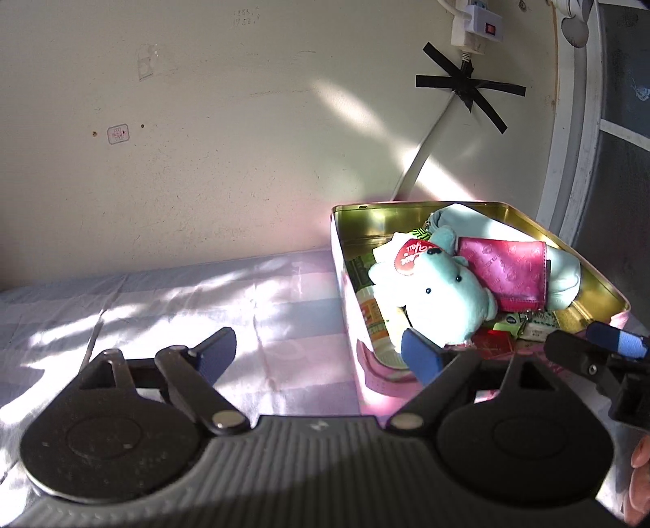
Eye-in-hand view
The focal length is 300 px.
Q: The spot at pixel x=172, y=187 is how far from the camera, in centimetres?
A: ~37.6 centimetres
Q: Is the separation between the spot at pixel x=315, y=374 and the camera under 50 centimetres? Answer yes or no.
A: yes
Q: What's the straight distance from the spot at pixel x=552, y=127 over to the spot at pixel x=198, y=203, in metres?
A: ~0.664 metres
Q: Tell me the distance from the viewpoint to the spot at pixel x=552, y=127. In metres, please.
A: ~0.426 metres
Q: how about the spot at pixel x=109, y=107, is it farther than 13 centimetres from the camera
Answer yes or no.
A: yes
